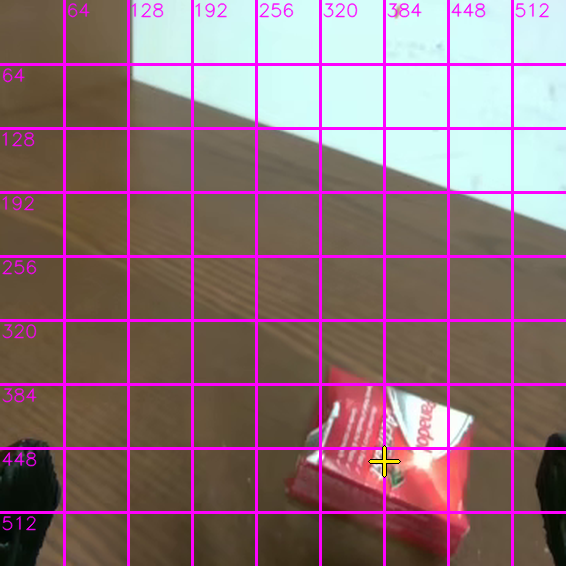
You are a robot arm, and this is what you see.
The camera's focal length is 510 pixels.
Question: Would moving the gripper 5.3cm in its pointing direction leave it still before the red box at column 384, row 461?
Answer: Yes.

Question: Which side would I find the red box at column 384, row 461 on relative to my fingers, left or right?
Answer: Right.

